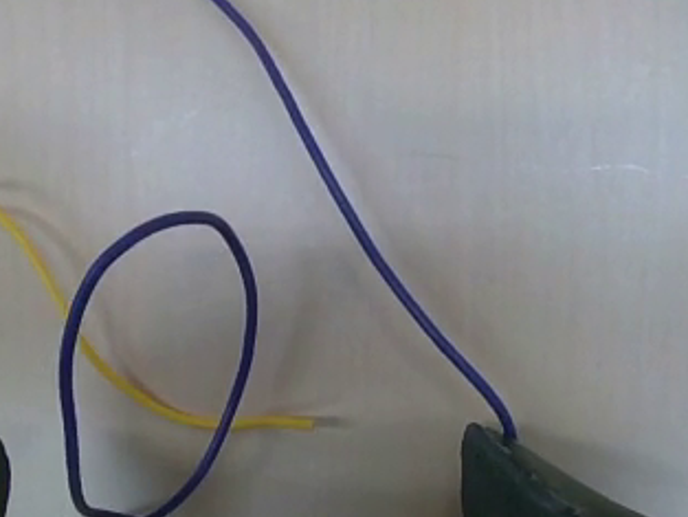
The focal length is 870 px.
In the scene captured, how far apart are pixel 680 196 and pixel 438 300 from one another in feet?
0.142

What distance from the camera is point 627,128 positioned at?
0.153 meters

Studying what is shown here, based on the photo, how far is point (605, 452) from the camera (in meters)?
0.153

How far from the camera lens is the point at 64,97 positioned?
0.167 m

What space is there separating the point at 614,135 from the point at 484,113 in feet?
0.071

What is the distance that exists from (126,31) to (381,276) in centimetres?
6.7

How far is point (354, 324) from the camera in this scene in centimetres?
15.9

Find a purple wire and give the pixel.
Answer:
[181, 223]

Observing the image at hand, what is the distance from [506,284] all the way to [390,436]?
0.113ft

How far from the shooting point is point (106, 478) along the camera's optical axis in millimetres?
167

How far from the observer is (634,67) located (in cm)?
15.2

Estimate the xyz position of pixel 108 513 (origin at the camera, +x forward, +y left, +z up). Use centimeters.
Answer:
(16.6, 4.7, -5.1)

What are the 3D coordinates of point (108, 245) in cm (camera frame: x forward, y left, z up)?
(16.6, 4.6, 0.3)

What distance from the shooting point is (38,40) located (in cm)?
16.8

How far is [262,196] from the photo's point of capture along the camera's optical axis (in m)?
0.162
